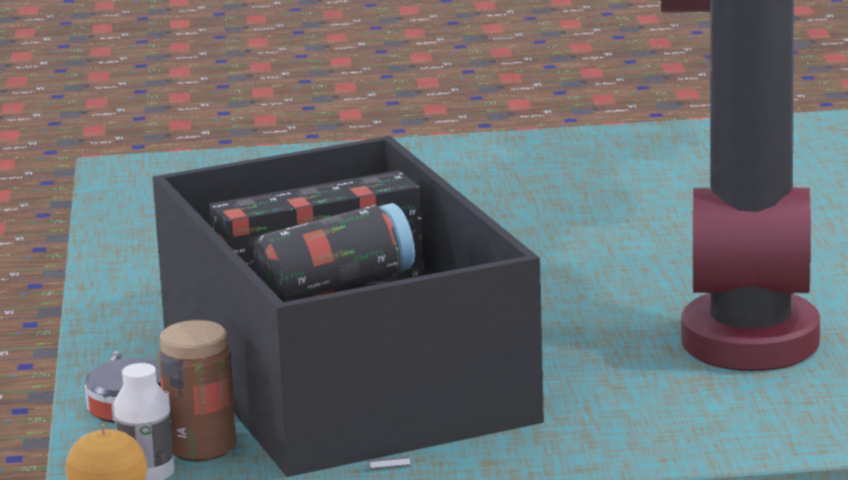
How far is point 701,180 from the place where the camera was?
10.776ft

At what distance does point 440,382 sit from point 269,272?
195mm

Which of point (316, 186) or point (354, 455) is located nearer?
point (354, 455)

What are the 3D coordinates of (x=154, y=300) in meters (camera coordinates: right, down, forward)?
(-0.287, 0.064, 3.011)

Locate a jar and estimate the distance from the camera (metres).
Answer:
[335, 252], 2.676 metres

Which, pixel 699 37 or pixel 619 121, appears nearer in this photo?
pixel 619 121

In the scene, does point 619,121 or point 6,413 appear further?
point 619,121

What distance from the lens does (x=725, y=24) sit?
108.23 inches

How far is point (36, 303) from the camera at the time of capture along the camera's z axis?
4.689m

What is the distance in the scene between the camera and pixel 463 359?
2.639 metres

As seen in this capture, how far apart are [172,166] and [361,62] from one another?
244.1 cm

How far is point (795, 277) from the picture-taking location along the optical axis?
2765 millimetres

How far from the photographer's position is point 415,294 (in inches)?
102.19

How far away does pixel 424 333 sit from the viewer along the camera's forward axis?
2613mm

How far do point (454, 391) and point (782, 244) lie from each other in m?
0.364

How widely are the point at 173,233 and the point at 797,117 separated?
3.168 ft

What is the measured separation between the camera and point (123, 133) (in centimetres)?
545.9

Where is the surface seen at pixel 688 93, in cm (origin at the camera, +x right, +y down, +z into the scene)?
(51.9, -28.8, 555.7)
